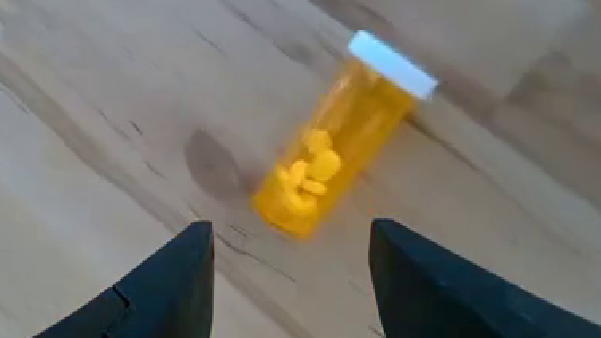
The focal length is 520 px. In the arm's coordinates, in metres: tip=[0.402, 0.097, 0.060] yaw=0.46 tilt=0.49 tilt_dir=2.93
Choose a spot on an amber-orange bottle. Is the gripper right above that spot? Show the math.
Amber-orange bottle: pixel (327, 160)
Spot straight below the gripper: (358, 197)
Gap right in the picture: about -0.009 m
Gap up in the picture: about 0.013 m
Picture right, in the arm's axes = (cos(yaw), sin(yaw)) = (cos(0.46), sin(0.46)) = (0.896, 0.444)
Picture up, in the arm's axes = (-sin(yaw), cos(yaw)) = (-0.444, 0.896)
Move = gap right * picture right + gap up * picture up = -0.009 * (0.896, 0.444) + 0.013 * (-0.444, 0.896) = (-0.014, 0.008) m
Goal = tip + move = (0.402, 0.097) + (-0.014, 0.008) = (0.388, 0.105) m
Distance to move = sqrt((-0.014)^2 + 0.008^2) = 0.016 m
Lined up (within 0.02 m)? 0.016 < 0.02, so yes
